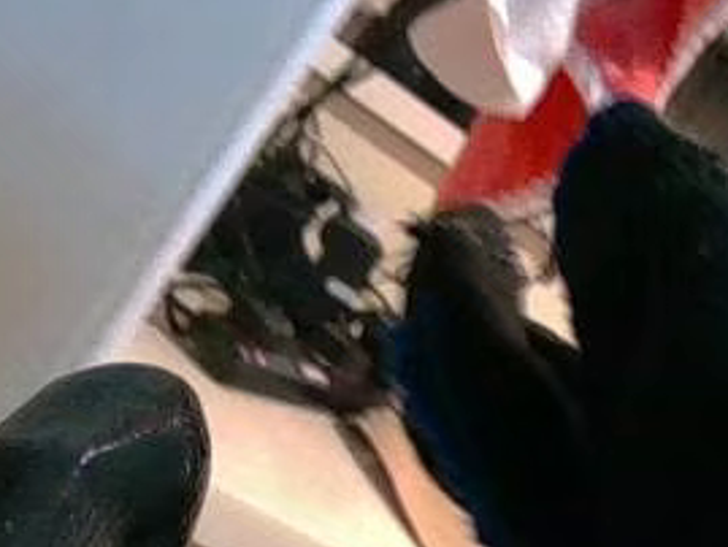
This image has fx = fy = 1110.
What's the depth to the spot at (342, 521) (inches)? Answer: 25 in
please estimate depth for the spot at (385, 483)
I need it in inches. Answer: 29 in
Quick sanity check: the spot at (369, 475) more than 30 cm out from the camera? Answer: Yes
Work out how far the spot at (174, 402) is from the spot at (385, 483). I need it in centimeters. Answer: 65 cm
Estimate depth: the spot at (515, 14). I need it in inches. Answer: 15 in
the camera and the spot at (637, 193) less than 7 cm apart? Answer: No
